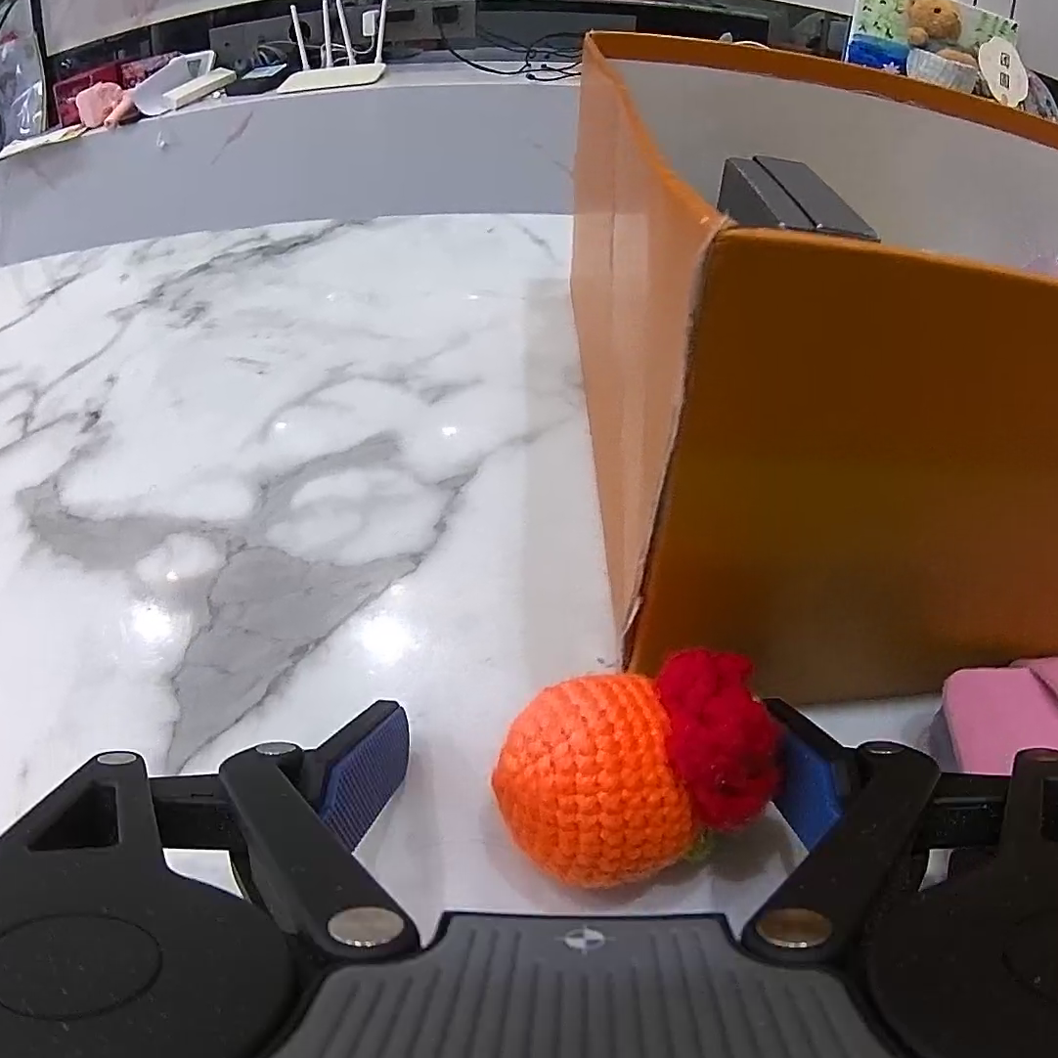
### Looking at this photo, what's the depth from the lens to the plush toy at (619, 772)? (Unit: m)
roughly 0.111 m

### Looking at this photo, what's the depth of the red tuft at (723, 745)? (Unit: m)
roughly 0.109 m

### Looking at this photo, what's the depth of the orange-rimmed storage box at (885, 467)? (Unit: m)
roughly 0.114 m

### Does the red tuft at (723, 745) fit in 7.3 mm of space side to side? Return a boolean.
false

